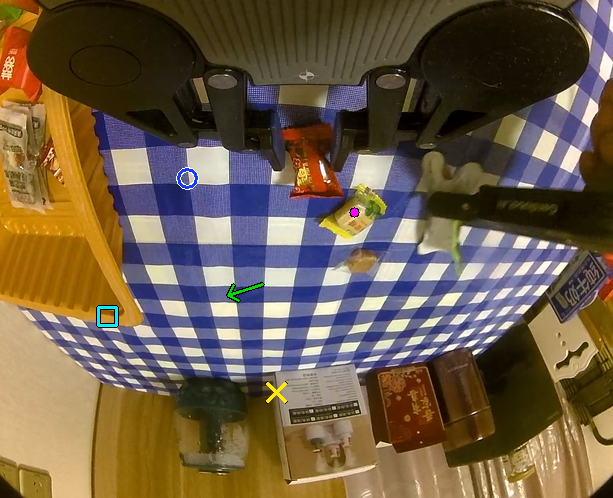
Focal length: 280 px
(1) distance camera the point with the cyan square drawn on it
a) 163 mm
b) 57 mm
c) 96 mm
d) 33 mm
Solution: a
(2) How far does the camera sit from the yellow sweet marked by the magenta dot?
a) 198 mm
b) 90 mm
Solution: a
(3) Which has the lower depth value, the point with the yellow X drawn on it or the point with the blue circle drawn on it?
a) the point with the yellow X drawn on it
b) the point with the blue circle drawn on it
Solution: b
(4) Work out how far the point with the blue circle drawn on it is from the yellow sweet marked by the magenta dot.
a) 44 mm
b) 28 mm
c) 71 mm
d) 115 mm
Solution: d
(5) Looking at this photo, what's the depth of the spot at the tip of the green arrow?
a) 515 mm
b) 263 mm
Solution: b
